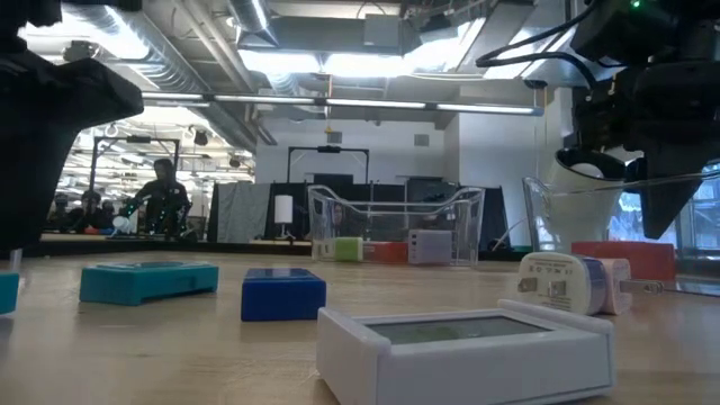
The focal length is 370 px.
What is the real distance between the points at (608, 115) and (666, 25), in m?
0.087
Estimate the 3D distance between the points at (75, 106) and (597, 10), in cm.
42.6
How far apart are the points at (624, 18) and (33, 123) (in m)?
0.439
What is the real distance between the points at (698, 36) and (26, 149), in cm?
50.7
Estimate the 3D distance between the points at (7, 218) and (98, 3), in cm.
9.9
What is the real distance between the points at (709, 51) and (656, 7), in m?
0.062
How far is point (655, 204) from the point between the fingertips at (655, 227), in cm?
3.2
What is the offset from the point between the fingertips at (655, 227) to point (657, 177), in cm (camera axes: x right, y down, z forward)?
-1.3, -4.3, -1.8
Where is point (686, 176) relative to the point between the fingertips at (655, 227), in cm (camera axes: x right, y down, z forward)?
0.2, -4.3, -2.9
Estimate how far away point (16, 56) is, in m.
0.168
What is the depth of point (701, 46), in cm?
33.3
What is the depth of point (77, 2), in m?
0.158
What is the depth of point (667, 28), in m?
0.331
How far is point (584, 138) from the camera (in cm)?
38.0
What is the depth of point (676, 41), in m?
0.346
